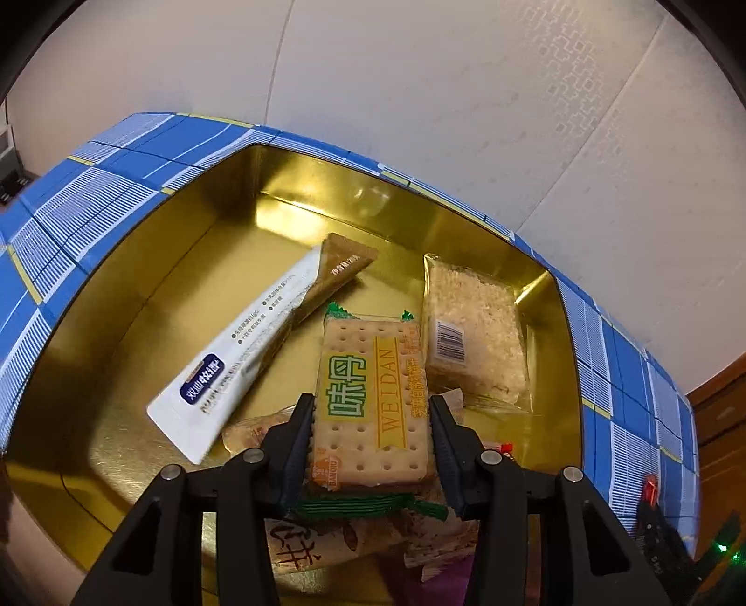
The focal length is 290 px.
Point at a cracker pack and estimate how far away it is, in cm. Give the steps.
Position in the image: (371, 396)
Edges: (315, 404), (426, 404)
Size in the image = 426 − 315 = 111 px
Physical size ≈ 4.2 cm
Distance = focal length × physical size ÷ size in the image = 290 × 4.2 ÷ 111 = 11.0 cm
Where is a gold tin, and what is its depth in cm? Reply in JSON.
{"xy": [140, 299], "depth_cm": 13.3}
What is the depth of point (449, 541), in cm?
9.9
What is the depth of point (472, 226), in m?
0.202
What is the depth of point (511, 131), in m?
0.241
